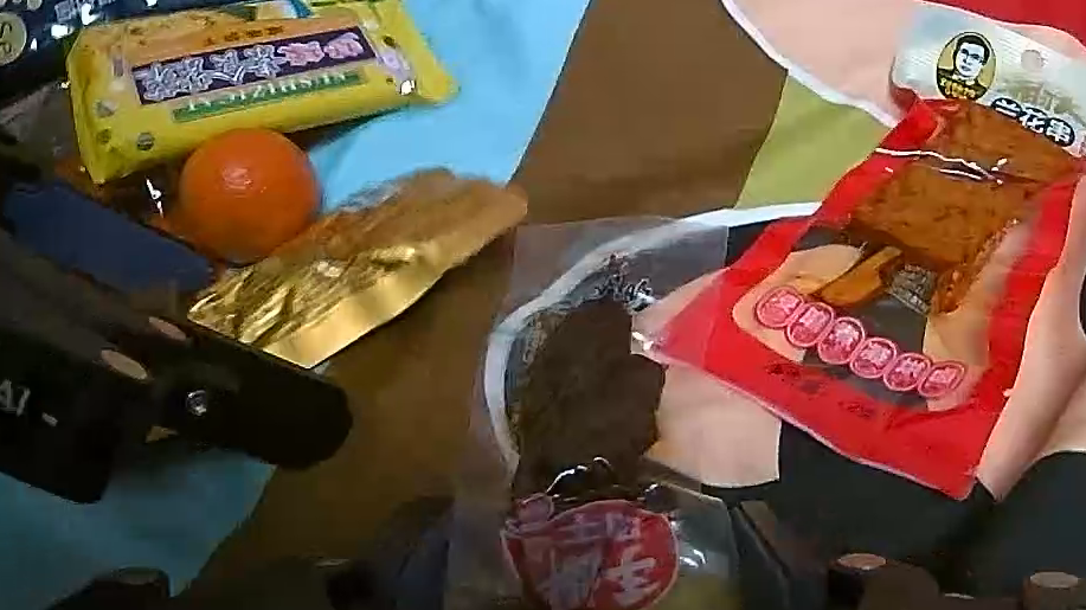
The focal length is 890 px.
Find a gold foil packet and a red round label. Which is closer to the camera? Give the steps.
Gold foil packet: pixel (397, 238), depth ≈ 18.7 cm
Red round label: pixel (595, 564), depth ≈ 13.0 cm
Compare the depths: 13.0 < 18.7
Closer to the camera: red round label
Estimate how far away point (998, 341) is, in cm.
18.6
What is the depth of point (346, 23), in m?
0.248
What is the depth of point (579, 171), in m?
0.243
